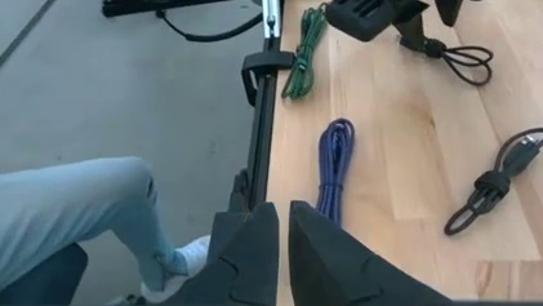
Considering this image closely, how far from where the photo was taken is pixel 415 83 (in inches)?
16.98

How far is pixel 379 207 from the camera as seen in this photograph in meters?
0.34

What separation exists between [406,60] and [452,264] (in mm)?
235

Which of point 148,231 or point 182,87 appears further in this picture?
point 182,87

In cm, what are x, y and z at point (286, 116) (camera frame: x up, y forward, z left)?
(3.7, 42.8, -1.5)

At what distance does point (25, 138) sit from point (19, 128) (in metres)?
0.09

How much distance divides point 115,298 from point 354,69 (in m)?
1.00

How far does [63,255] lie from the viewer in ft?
2.43

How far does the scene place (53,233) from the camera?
2.290 feet

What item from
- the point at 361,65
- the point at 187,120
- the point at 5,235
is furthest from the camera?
the point at 187,120

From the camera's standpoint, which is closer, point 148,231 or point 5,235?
point 5,235

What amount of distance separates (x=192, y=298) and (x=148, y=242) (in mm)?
933

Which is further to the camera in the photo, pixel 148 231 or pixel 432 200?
pixel 148 231

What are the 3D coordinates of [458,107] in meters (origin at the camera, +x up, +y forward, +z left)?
(0.042, 0.400, -0.173)

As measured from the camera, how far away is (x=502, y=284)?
289mm

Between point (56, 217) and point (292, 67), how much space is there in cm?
49.8

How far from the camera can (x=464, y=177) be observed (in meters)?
0.35

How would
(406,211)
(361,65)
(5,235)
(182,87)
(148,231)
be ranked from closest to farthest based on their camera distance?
(406,211), (361,65), (5,235), (148,231), (182,87)

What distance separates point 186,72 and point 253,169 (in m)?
1.59

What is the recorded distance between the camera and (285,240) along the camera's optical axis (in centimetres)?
33.3

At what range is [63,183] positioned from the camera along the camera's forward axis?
722 mm

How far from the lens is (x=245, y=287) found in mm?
62

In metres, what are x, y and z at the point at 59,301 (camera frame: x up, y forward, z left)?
(-0.265, 0.720, 0.377)
